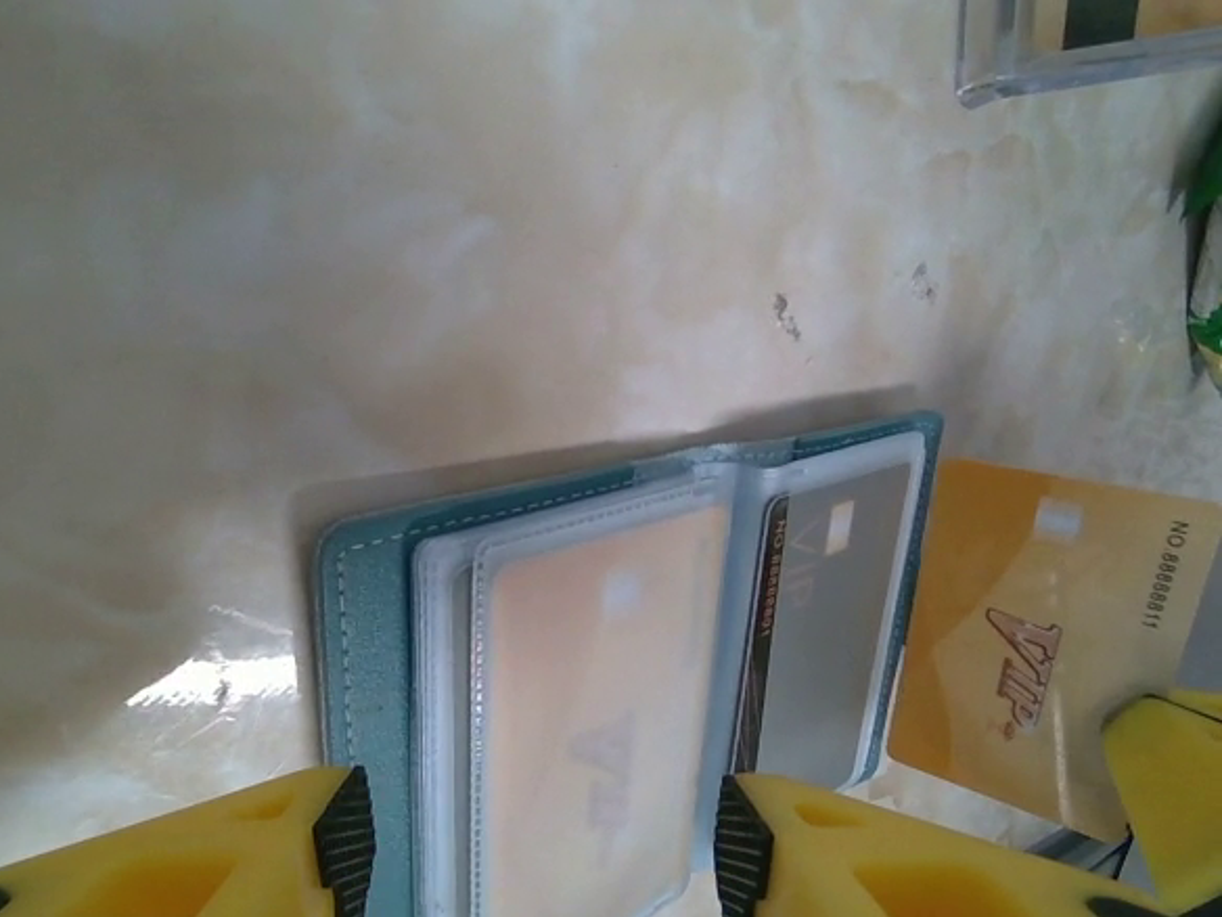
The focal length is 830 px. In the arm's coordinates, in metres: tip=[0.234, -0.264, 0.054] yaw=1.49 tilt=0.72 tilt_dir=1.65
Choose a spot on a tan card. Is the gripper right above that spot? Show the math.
Tan card: at (1061, 585)
Going straight down, the gripper lands at: (392, 688)
Gap right in the image: about 0.154 m
Gap up in the image: about -0.017 m (as if seen from straight overhead; perspective puts the point's pixel above the landing spot)
Image right, in the arm's axes = (cos(yaw), sin(yaw)) = (cos(1.49), sin(1.49)) = (0.081, 0.997)
Image up, in the arm's axes = (-sin(yaw), cos(yaw)) = (-0.997, 0.081)
Move = gap right * image right + gap up * image up = 0.154 * (0.081, 0.997) + (-0.017) * (-0.997, 0.081) = (0.029, 0.152) m
New position = tip + move = (0.234, -0.264) + (0.029, 0.152) = (0.263, -0.112) m
Distance to move = sqrt(0.029^2 + 0.152^2) = 0.155 m
Lined up (within 0.02 m)? 0.155 >= 0.02, so no
